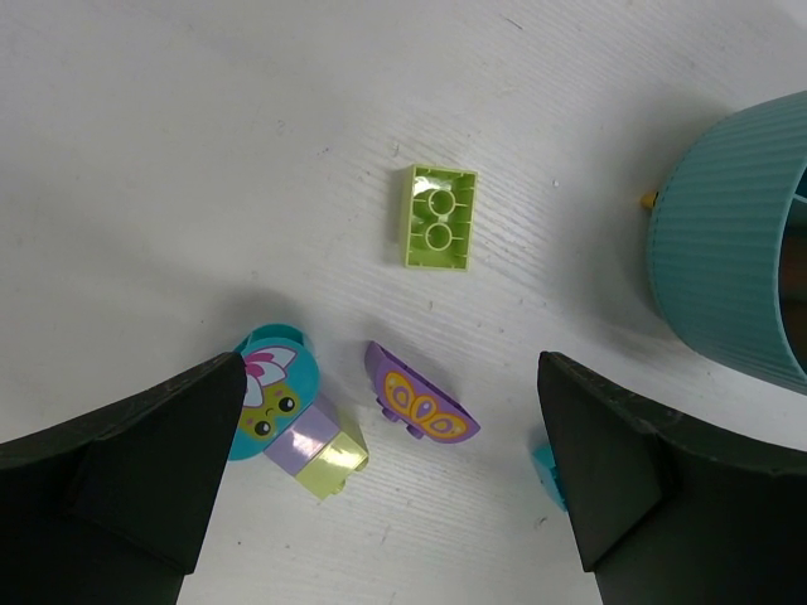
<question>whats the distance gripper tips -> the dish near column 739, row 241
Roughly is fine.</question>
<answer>161 mm</answer>
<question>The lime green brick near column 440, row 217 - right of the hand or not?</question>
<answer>yes</answer>
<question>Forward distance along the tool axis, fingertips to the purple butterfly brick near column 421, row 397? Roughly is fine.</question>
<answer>34 mm</answer>
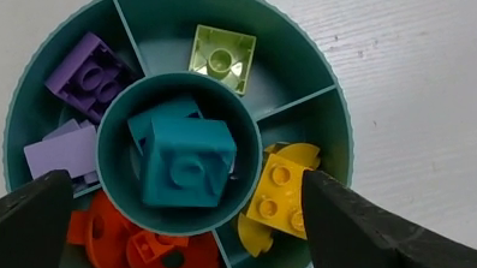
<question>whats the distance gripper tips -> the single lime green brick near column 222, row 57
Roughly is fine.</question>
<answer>112 mm</answer>
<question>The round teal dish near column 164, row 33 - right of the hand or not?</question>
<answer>no</answer>
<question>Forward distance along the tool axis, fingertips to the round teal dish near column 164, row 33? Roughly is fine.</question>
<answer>127 mm</answer>
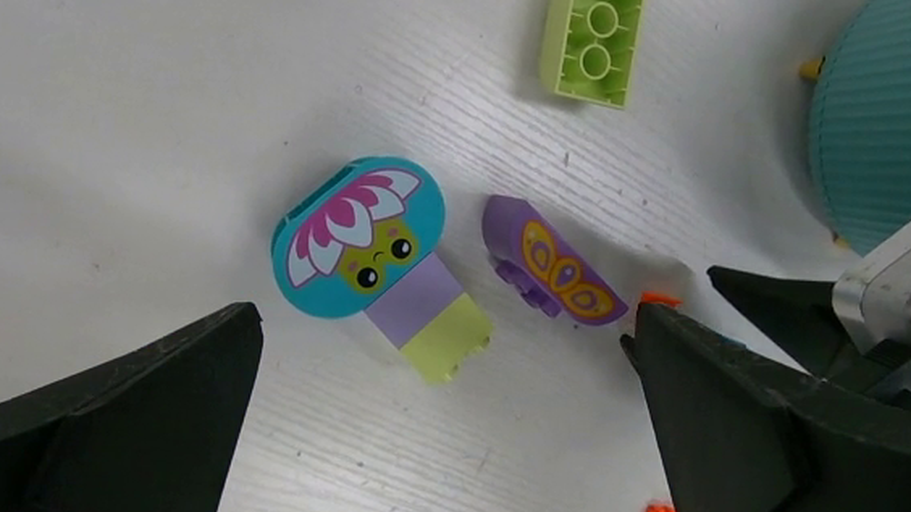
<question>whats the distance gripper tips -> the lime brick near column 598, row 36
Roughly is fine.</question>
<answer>144 mm</answer>
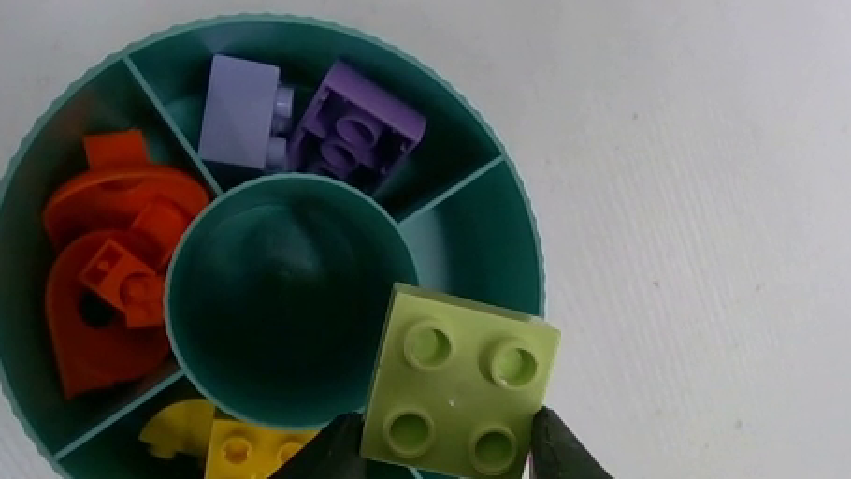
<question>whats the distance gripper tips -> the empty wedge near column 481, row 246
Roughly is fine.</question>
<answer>113 mm</answer>
